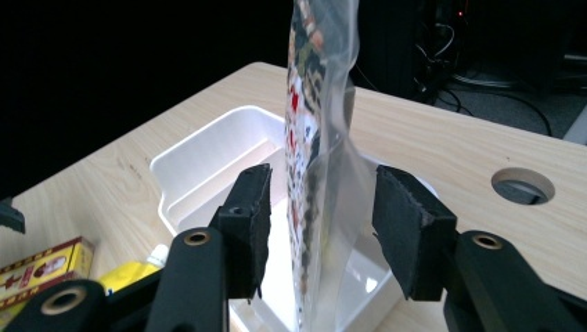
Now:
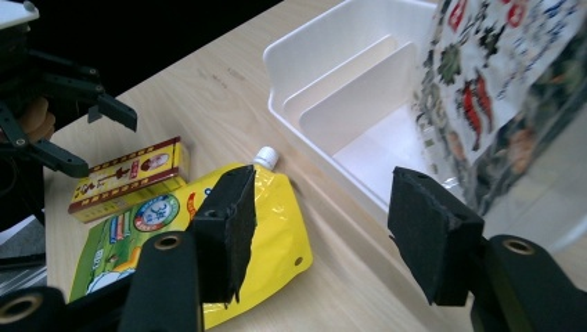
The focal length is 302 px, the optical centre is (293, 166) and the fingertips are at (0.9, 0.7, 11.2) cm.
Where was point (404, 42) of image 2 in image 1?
[278, 145]
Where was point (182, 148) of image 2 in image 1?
[82, 249]
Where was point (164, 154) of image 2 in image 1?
[61, 257]
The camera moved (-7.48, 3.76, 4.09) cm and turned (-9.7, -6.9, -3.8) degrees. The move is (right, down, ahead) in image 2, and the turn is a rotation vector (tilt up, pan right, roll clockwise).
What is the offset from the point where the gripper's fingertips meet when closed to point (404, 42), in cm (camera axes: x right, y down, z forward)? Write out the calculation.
Same point in image 1: (278, 145)
Lens distortion: small
With the camera's turn undone = (278, 145) rotated by (9.7, 6.9, 3.8) degrees = (318, 93)
Disparity in x = 318 - 404 = -86 px
Pixels from centre = 318 - 293 = 25 px
Depth = (focal length * move right - pixels from centre * move ahead) / disparity = (302 * (-7.48) - 25 * 4.09) / (-86) = (-2258.96 - 102.25) / (-86) = -2361.21 / (-86) = 27.5 cm
Right of the camera = (x - centre x) * depth / focal length = (404 - 293) * 27.5 / 302 = 10.1 cm
Down from the camera = (y - centre y) * depth / focal length = (42 - 166) * 27.5 / 302 = -11.3 cm
From the fingertips = (right, down, depth) - fingertips = (10.1, -11.3, 27.5) - (0.9, 0.7, 11.2) = (9.2, -12.0, 16.3) cm
Is that point where the fingertips would close? no
